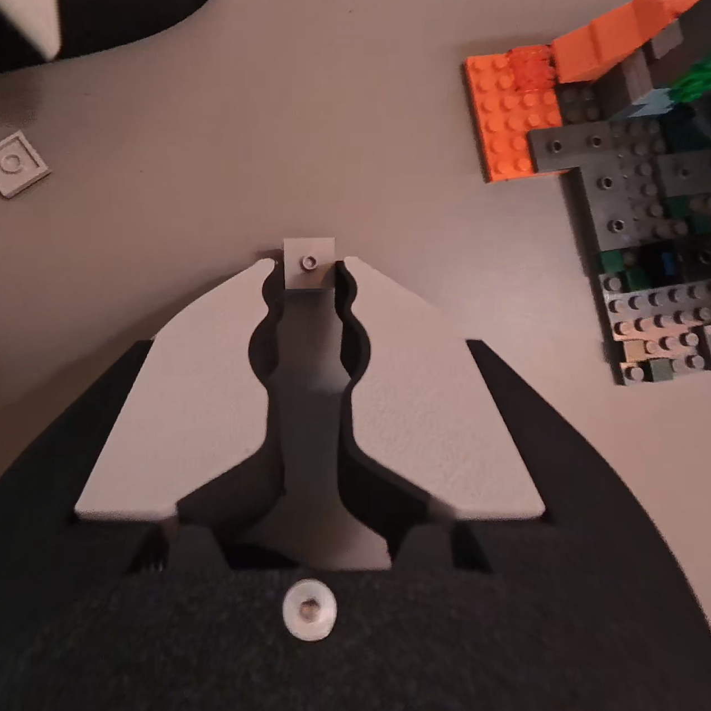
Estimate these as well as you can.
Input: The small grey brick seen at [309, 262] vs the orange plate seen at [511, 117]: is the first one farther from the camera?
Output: No.
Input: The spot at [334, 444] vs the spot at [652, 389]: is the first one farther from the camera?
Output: No.
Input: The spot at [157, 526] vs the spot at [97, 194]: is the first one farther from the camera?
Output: No.
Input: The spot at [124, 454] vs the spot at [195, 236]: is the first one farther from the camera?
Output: No.
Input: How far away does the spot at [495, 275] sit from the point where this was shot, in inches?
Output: 6.5 inches.
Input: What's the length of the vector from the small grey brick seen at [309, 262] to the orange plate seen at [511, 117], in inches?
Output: 3.8 inches.
